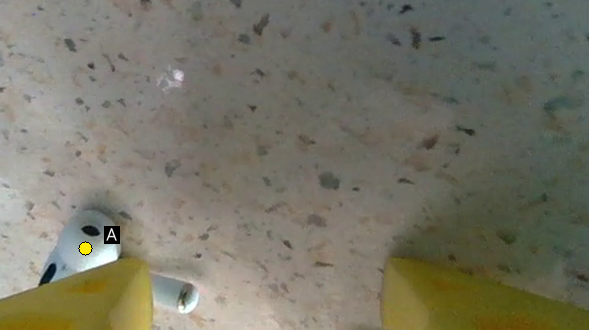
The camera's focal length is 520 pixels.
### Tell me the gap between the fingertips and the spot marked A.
3.7 cm

